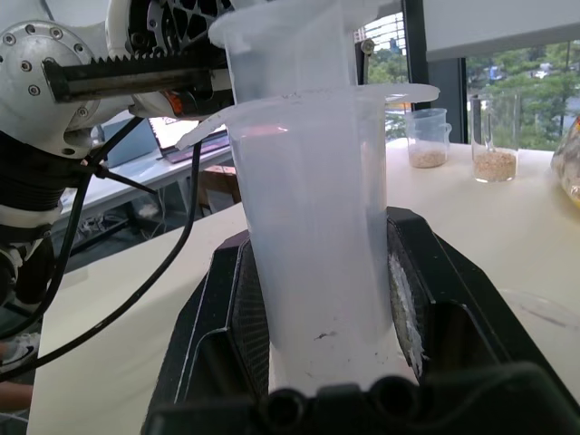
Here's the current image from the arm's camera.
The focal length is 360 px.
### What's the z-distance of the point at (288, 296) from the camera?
approx. 8.2 cm

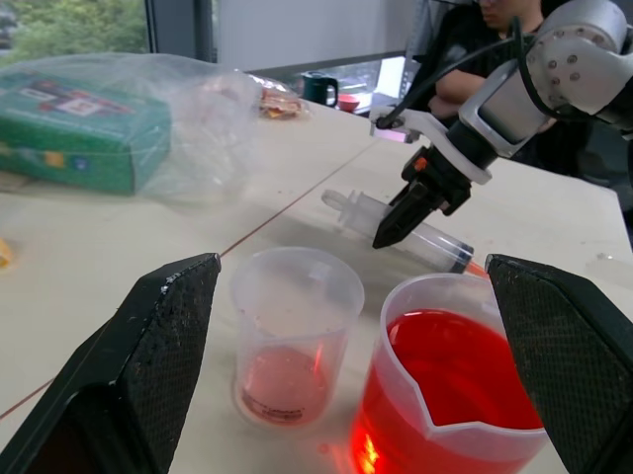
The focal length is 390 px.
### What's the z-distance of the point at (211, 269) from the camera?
approx. 9.3 cm

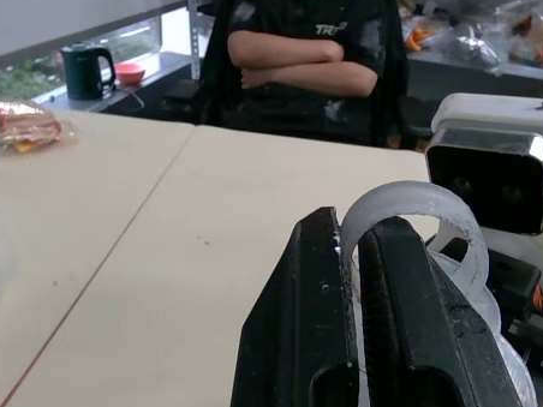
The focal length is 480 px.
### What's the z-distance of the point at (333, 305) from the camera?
approx. 6.7 cm

